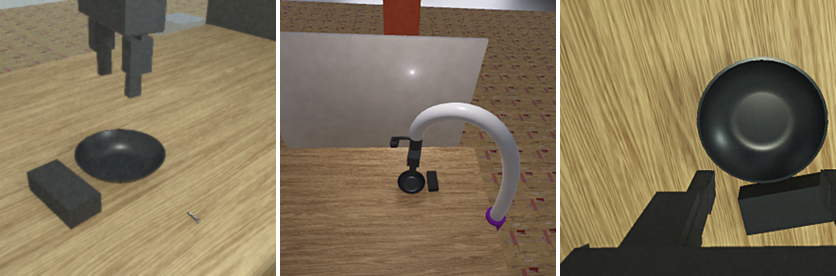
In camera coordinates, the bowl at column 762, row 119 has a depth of 11.4in.
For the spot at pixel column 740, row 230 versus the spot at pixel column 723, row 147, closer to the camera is the spot at pixel column 723, row 147.
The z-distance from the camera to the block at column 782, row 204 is 11.4in.
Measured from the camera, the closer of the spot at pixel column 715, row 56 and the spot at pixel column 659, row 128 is the spot at pixel column 715, row 56.
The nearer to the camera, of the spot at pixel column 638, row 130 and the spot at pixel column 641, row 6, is the spot at pixel column 641, row 6.
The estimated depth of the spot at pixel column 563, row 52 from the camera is 12.8in.
